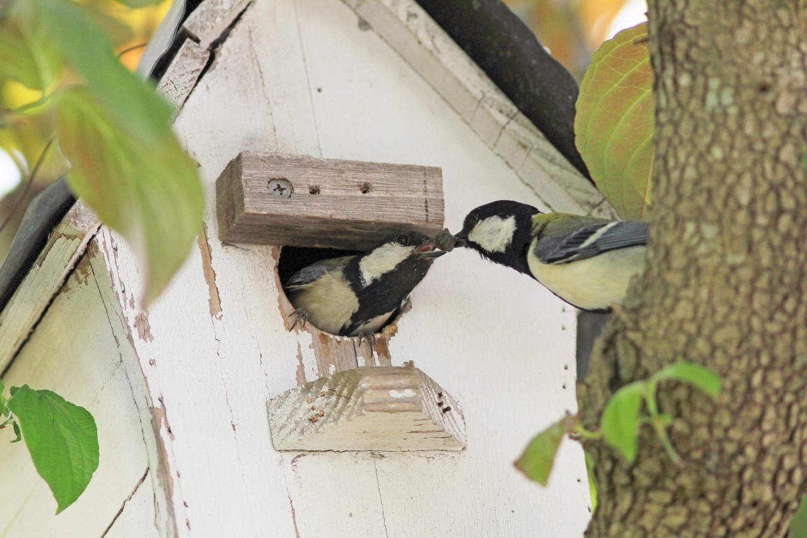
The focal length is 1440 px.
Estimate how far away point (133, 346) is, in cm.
55.8
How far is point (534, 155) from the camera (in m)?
0.66
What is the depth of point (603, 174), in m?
0.61
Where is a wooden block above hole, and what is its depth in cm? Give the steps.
Pixel: (325, 201)
Edge pixels: (218, 199), (442, 201)
Span in the image = √((442 - 218)² + (201 - 199)²) = 224 px
Actual span ≈ 9.3 cm
Depth = focal length · actual span / span in the image = 1440 · 9.3 / 224 = 59.8 cm
